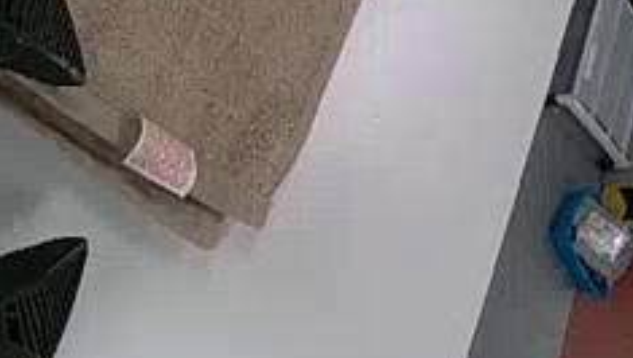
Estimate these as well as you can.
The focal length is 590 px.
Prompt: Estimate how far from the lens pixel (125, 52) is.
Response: about 218 mm

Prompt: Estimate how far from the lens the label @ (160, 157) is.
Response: about 207 mm

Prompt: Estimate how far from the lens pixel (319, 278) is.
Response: about 279 mm

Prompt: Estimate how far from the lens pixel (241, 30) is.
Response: about 250 mm

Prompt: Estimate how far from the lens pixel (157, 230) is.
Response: about 230 mm

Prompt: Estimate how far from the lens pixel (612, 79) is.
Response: about 2037 mm

